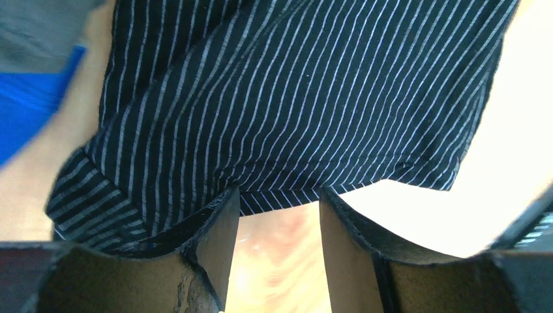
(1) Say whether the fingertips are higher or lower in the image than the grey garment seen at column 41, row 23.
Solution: lower
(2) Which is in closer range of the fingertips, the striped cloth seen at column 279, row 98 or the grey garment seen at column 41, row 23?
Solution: the striped cloth
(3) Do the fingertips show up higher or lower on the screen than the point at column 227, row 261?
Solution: higher
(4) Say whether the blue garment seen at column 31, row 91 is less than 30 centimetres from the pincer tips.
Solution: yes
